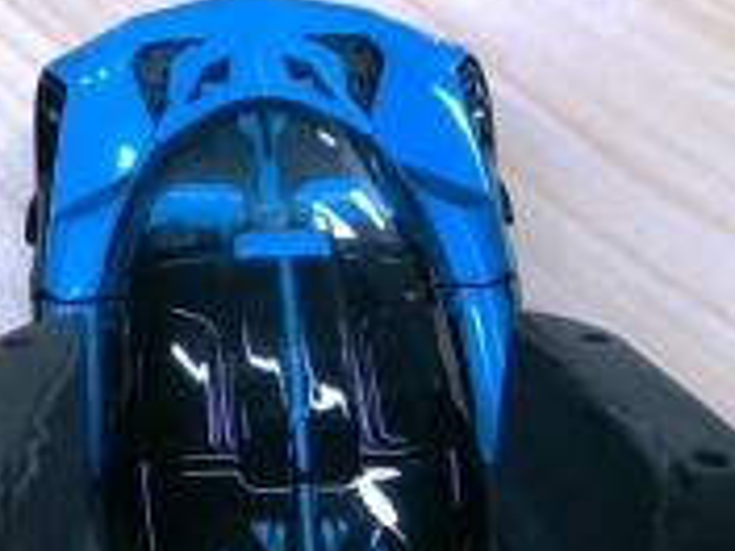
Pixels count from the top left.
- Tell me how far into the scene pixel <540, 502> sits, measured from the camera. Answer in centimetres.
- 8.7 cm from the camera.
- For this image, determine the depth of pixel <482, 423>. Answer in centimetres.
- Its depth is about 9.7 cm.
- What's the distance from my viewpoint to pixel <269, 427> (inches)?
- That's 3.8 in.
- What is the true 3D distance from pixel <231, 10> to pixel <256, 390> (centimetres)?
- I'd say 7.4 cm.
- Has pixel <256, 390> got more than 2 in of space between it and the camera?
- yes
